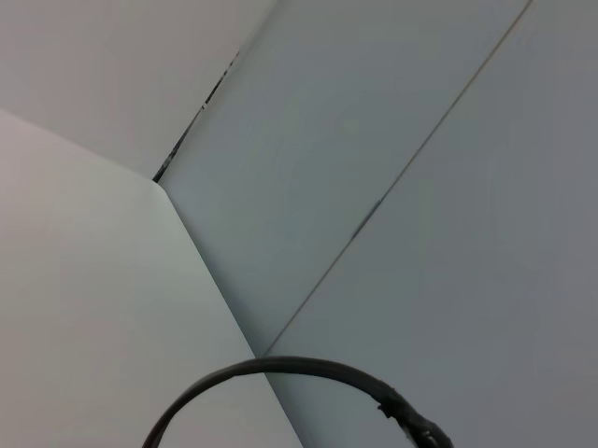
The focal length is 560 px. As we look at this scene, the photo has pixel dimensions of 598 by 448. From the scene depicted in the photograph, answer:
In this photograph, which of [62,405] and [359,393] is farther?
[359,393]

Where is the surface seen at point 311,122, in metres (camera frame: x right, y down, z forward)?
(0.007, -0.119, 0.654)

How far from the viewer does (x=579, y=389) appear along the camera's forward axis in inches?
14.22

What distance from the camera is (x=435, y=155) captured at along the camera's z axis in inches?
20.22

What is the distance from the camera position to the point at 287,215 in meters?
0.63

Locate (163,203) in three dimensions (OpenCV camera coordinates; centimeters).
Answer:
(-19.8, -3.1, 79.2)

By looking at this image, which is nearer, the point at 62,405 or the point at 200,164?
the point at 62,405

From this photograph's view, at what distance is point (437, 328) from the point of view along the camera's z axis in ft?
1.48

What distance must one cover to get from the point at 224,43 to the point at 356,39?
22.5 centimetres

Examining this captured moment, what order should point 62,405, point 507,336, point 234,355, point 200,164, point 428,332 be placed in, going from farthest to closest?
1. point 200,164
2. point 234,355
3. point 428,332
4. point 507,336
5. point 62,405

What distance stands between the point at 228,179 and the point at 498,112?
366 millimetres

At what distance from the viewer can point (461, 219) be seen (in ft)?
1.55

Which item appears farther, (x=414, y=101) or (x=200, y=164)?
(x=200, y=164)

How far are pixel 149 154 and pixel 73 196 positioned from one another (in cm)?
21.9

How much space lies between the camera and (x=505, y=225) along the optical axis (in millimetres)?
440

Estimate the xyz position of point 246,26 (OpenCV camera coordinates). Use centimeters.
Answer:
(-8.2, -27.6, 79.0)

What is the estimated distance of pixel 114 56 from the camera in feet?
2.41

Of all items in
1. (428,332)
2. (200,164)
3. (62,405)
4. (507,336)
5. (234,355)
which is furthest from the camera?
(200,164)

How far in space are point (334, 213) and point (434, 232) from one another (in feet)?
0.42

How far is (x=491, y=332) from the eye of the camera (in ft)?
1.37

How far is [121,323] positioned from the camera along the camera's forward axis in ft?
1.54

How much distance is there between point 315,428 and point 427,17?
1.363 ft

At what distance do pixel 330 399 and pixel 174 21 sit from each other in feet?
1.71
